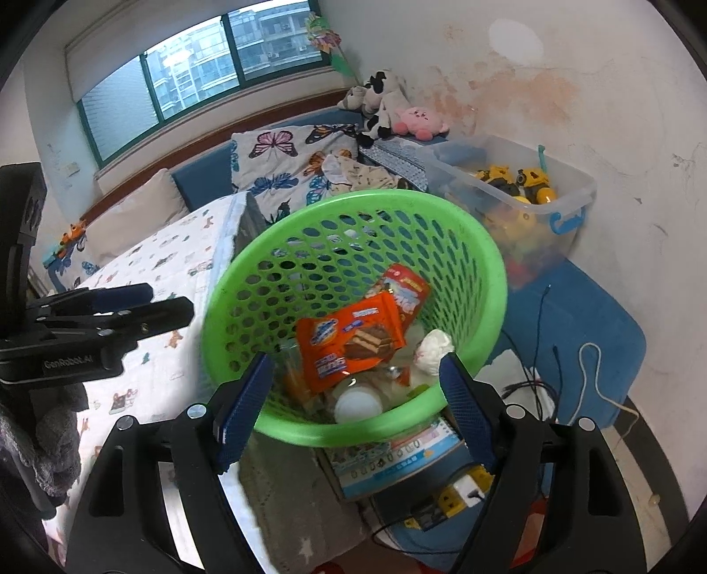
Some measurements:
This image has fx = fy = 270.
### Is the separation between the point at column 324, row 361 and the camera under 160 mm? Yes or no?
No.

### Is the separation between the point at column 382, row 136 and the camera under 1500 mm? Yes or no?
Yes.

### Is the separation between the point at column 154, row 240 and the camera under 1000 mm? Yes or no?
Yes.

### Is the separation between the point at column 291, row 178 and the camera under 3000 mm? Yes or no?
Yes.

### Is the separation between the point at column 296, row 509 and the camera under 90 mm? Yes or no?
No.

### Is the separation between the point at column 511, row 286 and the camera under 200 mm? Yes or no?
No.

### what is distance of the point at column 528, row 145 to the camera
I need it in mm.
600 mm.

